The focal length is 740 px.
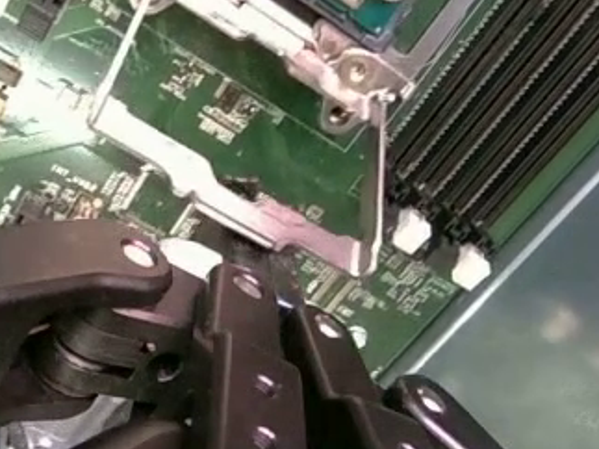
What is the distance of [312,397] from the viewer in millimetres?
111

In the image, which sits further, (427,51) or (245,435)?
(427,51)

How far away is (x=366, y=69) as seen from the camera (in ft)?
0.602

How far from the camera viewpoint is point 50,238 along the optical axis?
104 millimetres

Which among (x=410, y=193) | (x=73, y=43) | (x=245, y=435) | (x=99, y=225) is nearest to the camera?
(x=245, y=435)

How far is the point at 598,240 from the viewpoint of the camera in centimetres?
19.3

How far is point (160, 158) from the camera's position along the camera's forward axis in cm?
18.0

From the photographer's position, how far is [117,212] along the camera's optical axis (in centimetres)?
19.8

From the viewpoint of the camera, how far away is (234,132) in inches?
7.59

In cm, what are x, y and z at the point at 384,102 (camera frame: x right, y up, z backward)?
(2.1, 3.0, -19.3)

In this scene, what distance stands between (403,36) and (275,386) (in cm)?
11.7

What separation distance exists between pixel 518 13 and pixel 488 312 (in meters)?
0.078

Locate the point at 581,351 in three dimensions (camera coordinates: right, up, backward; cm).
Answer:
(6.4, -3.0, -17.8)

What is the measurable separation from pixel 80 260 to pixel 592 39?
144 millimetres

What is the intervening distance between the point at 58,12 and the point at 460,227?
0.367 ft

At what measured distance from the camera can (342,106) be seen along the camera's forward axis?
193 millimetres

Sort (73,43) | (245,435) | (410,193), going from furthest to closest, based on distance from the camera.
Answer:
(410,193) > (73,43) > (245,435)

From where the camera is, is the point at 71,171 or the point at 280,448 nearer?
the point at 280,448

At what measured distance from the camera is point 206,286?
0.121m

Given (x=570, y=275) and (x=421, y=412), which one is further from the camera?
(x=570, y=275)

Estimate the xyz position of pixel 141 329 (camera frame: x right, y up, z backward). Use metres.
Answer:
(-0.024, -0.016, -0.108)

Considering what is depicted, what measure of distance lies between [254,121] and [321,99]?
0.058 feet

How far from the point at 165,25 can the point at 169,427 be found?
119 millimetres
